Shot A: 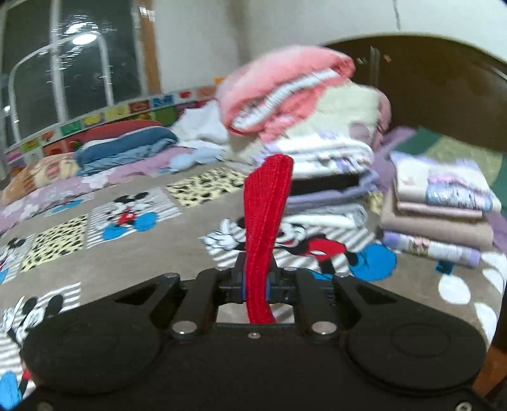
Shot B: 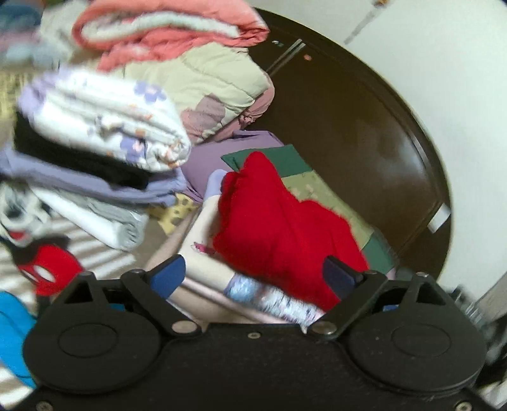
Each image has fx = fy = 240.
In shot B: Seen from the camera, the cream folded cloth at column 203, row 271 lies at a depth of 0.19 m.
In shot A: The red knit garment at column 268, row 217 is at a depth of 0.11 m.
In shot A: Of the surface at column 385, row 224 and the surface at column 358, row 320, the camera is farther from the surface at column 385, row 224.
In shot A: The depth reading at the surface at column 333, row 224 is 0.49 m.
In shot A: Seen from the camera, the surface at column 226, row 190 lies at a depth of 0.74 m.
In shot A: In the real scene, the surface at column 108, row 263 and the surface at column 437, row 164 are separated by 0.75 m, point to point.
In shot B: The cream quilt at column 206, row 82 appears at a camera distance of 0.54 m.
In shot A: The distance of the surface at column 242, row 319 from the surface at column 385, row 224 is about 0.30 m.
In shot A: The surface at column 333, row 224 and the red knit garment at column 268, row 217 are 0.42 m apart.
